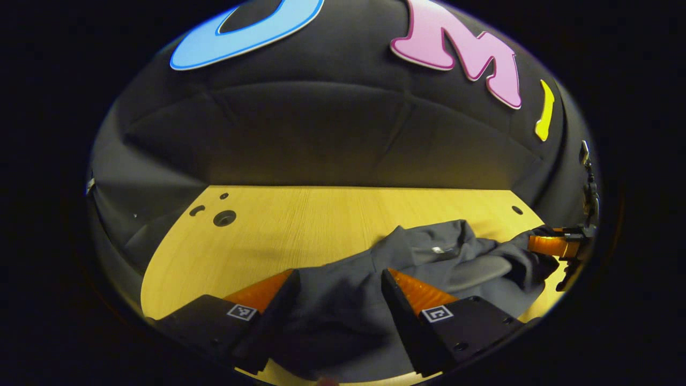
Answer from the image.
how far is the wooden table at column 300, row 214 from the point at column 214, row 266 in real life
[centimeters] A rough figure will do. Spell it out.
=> Twenty centimetres.
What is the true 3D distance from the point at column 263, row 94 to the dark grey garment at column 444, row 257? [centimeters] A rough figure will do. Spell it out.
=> Forty-two centimetres.
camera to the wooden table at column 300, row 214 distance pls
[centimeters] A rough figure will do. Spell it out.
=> Thirty-three centimetres.
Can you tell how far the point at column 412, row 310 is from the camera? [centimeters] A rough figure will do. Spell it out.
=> Seven centimetres.
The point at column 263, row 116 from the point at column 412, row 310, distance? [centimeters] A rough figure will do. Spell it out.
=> Thirty-three centimetres.
